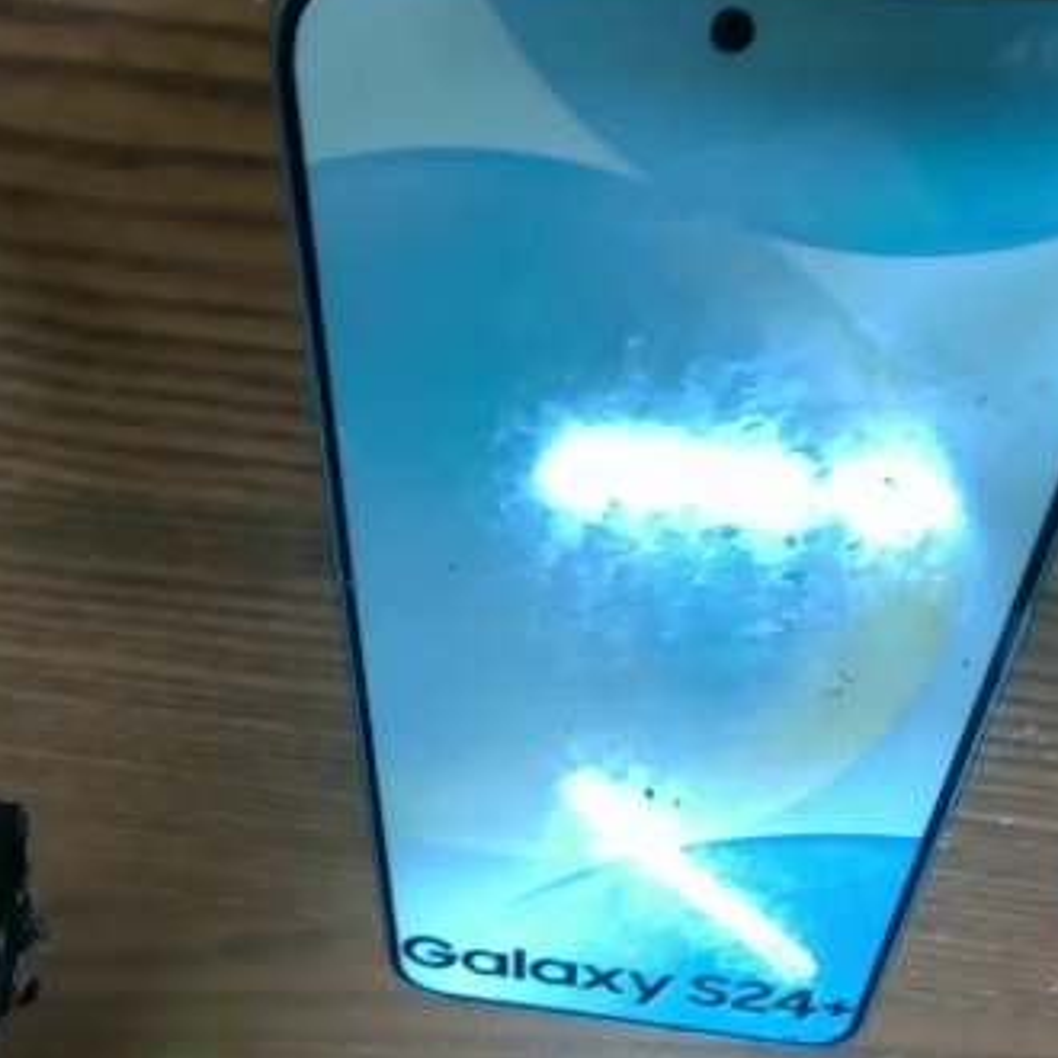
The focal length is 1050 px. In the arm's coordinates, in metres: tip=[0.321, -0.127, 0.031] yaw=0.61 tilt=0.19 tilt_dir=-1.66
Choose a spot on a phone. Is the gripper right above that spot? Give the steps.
Phone: at (735, 203)
Where the gripper would land: (554, 636)
Offset right in the picture ≈ 0.014 m
Offset up in the picture ≈ 0.053 m
Picture right, in the arm's axes = (cos(yaw), sin(yaw)) = (cos(0.61), sin(0.61)) = (0.820, 0.573)
Picture up, in the arm's axes = (-sin(yaw), cos(yaw)) = (-0.573, 0.820)
Move = offset right × picture right + offset up × picture up = 0.014 × (0.820, 0.573) + 0.053 × (-0.573, 0.820) = (-0.019, 0.051) m
Goal = tip + move = (0.321, -0.127) + (-0.019, 0.051) = (0.302, -0.076) m
Length of the move = √((-0.019)² + 0.051²) = 0.054 m
Lined up (within 0.02 m)? 0.054 ≥ 0.02, so no
